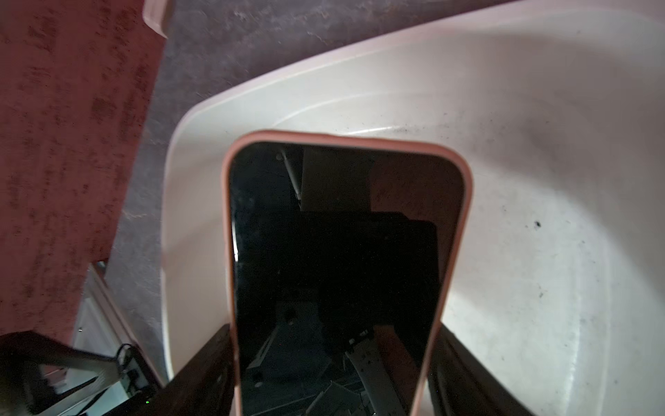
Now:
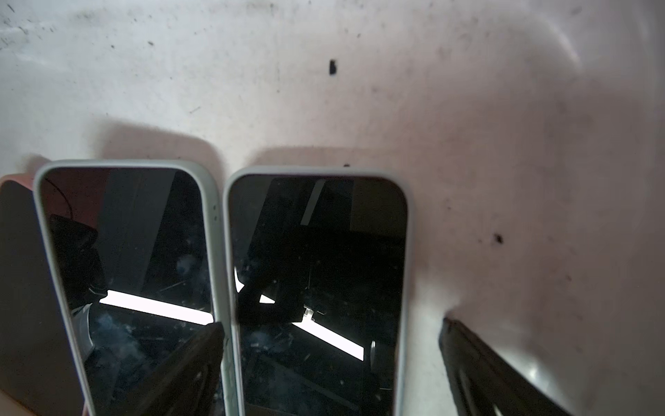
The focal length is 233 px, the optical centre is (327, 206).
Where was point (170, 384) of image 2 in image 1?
on the gripper
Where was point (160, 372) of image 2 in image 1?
on the gripper
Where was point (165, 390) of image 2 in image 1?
on the gripper
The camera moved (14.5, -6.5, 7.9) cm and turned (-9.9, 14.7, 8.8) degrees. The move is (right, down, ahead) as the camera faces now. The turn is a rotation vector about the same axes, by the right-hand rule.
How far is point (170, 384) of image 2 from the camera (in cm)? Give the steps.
Same point in image 1: it moves with the camera, so can't triangulate
Depth by eye: about 6.6 cm
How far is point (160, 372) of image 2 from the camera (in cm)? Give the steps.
Same point in image 1: it moves with the camera, so can't triangulate
Depth by eye: about 6.8 cm
